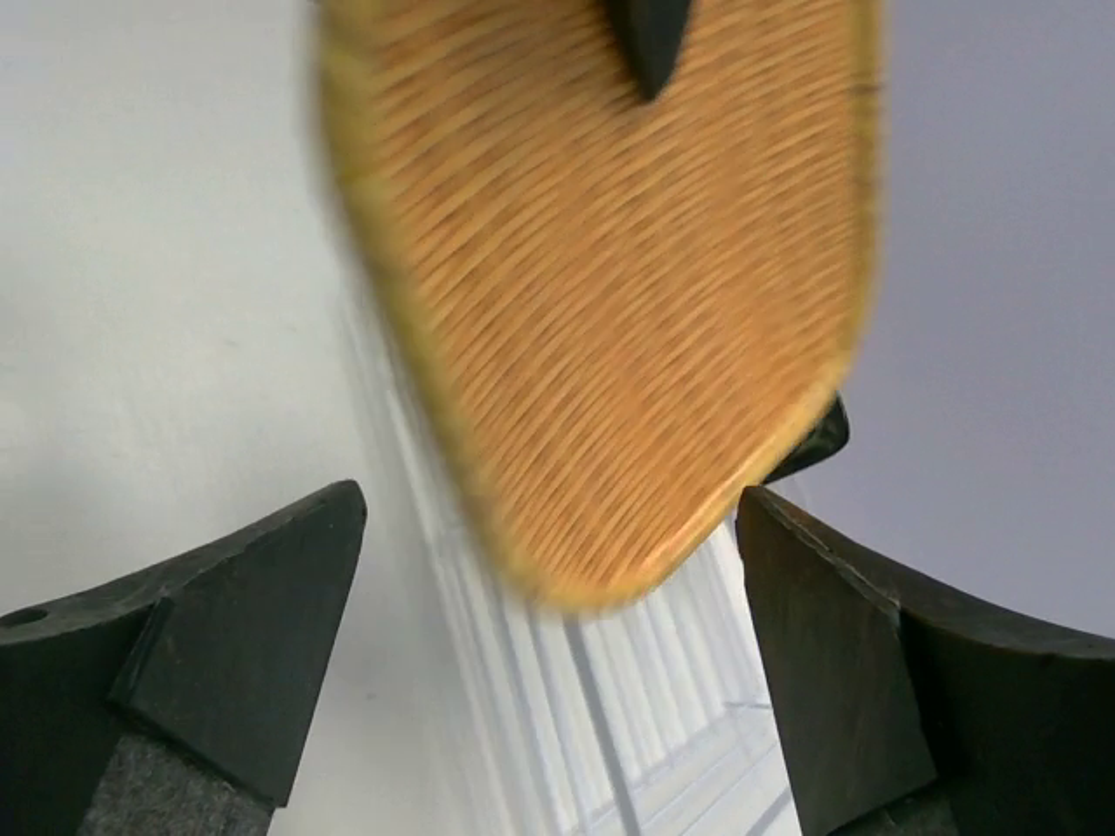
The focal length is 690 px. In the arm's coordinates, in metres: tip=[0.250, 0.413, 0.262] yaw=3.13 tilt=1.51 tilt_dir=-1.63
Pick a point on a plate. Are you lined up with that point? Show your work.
Plate: at (610, 262)
Spot straight below the gripper: (186, 694)
Offset right in the image ≈ 0.006 m
Offset up in the image ≈ 0.068 m
Image right, in the arm's axes = (cos(yaw), sin(yaw)) = (cos(3.13), sin(3.13)) = (-1.000, 0.012)
Image up, in the arm's axes = (-sin(yaw), cos(yaw)) = (-0.012, -1.000)
Move = offset right × image right + offset up × image up = 0.006 × (-1.000, 0.012) + 0.068 × (-0.012, -1.000) = (-0.007, -0.068) m
New position = tip + move = (0.250, 0.413) + (-0.007, -0.068) = (0.243, 0.345) m
Distance to move = √((-0.007)² + (-0.068)²) = 0.068 m
Lined up (within 0.02 m)? 0.068 ≥ 0.02, so no
